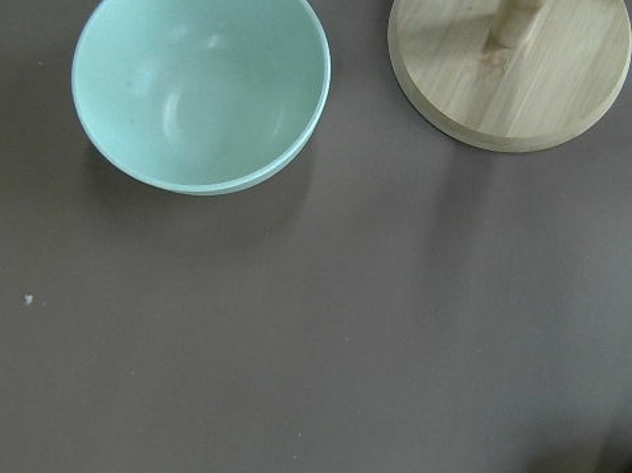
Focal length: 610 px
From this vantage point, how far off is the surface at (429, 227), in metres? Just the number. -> 0.356
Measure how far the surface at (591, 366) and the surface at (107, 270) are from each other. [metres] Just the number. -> 0.281
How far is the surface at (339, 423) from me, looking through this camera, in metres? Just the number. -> 0.334
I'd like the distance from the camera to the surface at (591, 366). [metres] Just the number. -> 0.331
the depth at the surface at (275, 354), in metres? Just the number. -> 0.344
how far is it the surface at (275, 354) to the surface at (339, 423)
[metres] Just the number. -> 0.052
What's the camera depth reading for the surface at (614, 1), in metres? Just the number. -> 0.370
